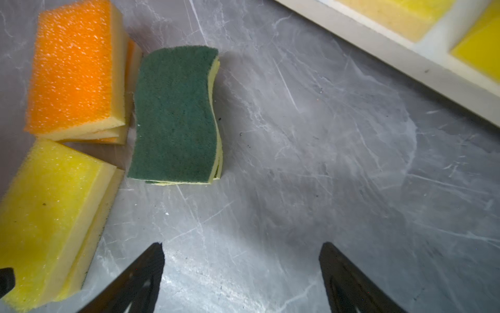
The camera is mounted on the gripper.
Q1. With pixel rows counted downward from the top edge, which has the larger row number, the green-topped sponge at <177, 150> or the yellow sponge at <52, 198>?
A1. the yellow sponge

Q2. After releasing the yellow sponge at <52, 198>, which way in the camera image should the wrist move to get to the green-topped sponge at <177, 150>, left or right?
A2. right

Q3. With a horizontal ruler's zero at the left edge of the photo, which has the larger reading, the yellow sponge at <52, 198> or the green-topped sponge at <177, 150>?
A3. the green-topped sponge

